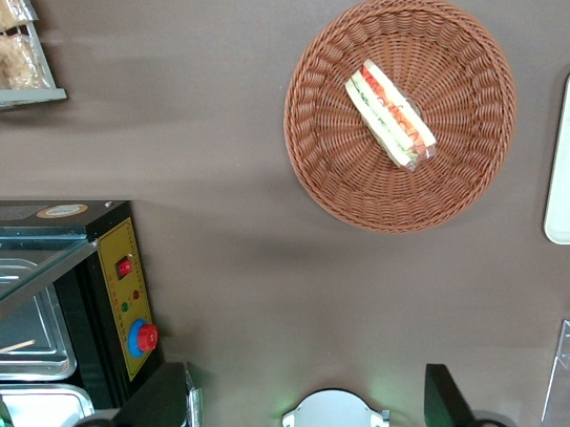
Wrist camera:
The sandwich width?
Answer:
5.3 centimeters
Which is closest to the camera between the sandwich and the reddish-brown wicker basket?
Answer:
The sandwich
